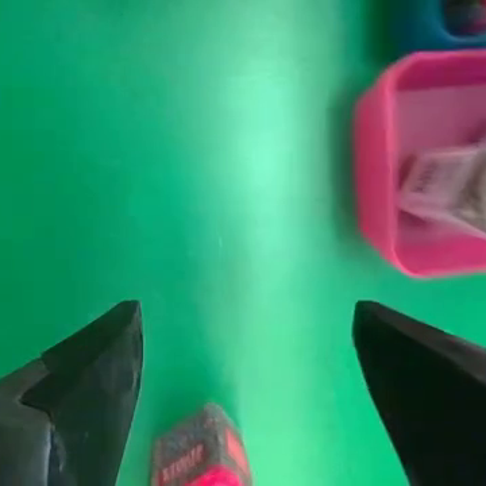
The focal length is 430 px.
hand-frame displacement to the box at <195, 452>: left: 2.4 cm, then down: 18.6 cm, then forward: 13.6 cm
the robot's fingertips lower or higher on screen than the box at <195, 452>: higher
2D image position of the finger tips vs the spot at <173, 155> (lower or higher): lower
